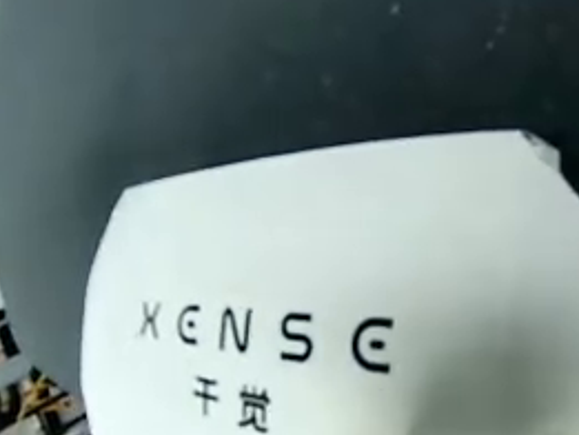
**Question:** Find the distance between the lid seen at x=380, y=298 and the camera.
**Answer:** Around 13.2 centimetres

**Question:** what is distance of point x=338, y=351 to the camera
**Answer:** Around 13.7 centimetres

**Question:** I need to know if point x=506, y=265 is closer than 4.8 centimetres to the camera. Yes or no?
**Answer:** No

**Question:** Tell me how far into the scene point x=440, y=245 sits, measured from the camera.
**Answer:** Around 12.4 centimetres

